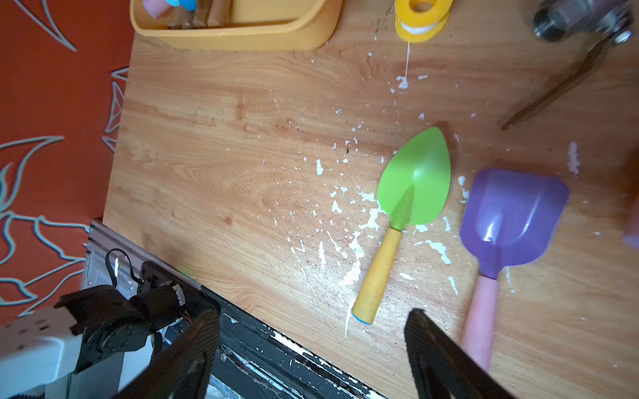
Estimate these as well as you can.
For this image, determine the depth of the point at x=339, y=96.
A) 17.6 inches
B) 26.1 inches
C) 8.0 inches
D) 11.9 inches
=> D
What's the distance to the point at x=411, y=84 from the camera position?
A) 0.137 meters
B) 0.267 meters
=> B
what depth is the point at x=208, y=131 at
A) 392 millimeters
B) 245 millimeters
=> A
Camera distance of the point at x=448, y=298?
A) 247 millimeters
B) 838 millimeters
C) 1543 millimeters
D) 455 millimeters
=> A
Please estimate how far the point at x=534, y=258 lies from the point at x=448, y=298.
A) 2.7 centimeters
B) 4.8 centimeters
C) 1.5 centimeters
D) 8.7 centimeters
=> D
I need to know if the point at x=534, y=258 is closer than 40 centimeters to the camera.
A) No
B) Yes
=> B
